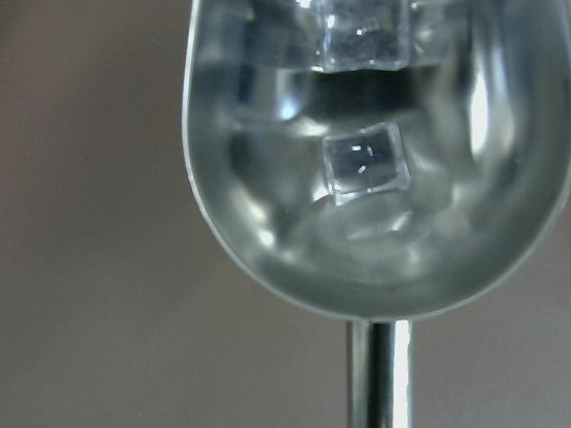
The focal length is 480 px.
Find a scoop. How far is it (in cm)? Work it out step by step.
Location: (430, 118)
Opposite edges: (215, 234), (546, 234)
Span in the image = 546 - 215 = 331 px
Actual span ≈ 10.5 cm
Depth = focal length × actual span / span in the image = 480 × 10.5 / 331 = 15.2 cm
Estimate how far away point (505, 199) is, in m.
0.16
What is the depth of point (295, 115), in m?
0.15
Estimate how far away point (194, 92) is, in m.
0.14
